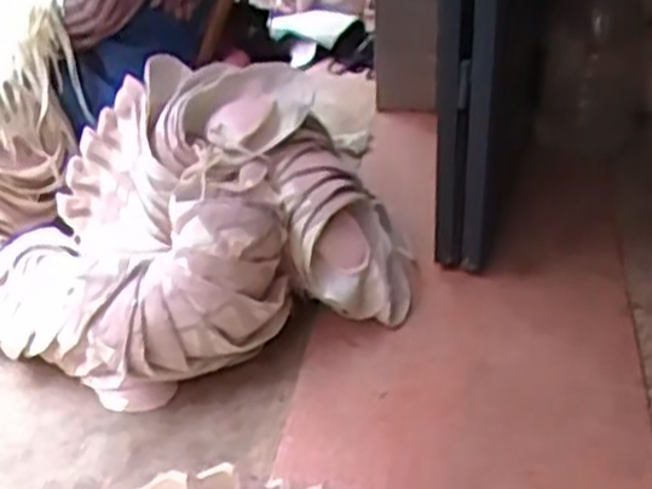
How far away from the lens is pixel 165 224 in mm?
1379

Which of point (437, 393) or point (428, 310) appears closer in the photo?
point (437, 393)

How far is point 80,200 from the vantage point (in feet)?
4.637

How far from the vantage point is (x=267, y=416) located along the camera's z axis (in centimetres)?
132.5

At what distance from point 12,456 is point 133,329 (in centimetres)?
24.5

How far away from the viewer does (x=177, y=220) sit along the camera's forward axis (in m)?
1.307

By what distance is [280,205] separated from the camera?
1.377 meters

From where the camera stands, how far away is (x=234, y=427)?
1.328m

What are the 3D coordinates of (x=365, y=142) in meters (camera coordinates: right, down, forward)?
(0.092, -0.236, 2.046)

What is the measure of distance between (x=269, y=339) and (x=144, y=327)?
0.213 m

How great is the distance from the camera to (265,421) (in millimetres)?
1320

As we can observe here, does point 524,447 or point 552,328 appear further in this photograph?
point 552,328

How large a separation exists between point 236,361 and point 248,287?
0.417 feet

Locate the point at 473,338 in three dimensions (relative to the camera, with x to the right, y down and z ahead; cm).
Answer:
(22.8, 14.5, 136.7)

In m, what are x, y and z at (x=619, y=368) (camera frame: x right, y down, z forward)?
(0.448, 0.189, 1.347)

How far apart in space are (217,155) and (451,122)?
1.310 feet

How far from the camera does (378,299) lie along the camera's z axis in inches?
56.55

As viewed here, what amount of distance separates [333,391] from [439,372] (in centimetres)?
16.1

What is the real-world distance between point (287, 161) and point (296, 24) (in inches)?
56.33

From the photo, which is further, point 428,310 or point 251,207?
point 428,310

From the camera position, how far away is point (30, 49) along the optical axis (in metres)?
1.588
